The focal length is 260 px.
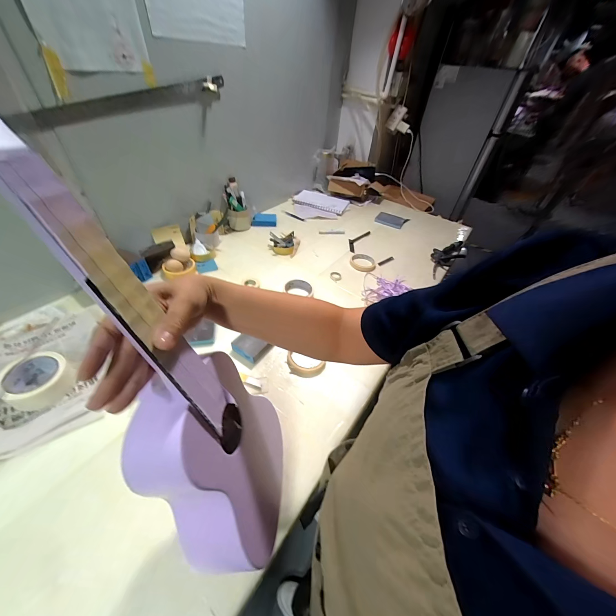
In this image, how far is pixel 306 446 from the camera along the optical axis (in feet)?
1.64

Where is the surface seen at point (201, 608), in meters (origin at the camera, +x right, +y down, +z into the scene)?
(-0.139, 0.392, 0.343)

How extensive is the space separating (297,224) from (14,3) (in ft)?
2.66

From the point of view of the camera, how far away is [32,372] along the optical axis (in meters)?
0.53

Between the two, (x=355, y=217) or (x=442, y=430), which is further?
(x=355, y=217)

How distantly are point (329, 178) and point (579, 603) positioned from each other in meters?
1.37

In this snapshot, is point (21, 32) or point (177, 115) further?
point (177, 115)

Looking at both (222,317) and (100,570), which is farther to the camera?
(100,570)

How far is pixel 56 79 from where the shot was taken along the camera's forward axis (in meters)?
0.53

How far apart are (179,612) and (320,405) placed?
0.34 m

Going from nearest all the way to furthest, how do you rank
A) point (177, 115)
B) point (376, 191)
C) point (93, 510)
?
point (93, 510) < point (177, 115) < point (376, 191)

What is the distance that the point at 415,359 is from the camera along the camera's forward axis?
0.726 ft

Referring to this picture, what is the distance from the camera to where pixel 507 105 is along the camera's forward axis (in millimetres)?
1037

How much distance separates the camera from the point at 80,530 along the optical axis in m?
0.38

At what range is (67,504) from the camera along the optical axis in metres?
0.40

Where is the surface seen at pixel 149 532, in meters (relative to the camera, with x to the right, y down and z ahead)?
(-0.234, 0.332, 0.390)

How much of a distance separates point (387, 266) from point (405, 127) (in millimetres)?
708

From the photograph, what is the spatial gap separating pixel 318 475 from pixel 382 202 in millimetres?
1208

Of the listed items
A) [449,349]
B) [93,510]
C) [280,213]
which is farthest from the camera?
[280,213]

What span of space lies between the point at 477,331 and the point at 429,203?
1289 mm

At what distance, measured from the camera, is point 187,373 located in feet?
0.82

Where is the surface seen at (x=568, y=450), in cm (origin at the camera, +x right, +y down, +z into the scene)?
(12.1, 6.6, 12.2)

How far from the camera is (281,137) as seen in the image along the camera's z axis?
1.17 m
